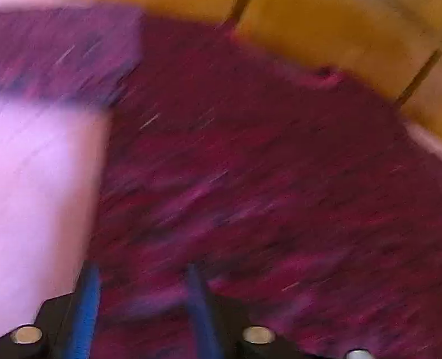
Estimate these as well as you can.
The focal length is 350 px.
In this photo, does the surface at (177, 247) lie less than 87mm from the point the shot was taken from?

no

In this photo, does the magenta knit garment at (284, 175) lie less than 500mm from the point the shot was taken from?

yes

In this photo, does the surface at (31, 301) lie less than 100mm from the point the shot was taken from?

no

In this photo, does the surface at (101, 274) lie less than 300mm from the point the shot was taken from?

yes

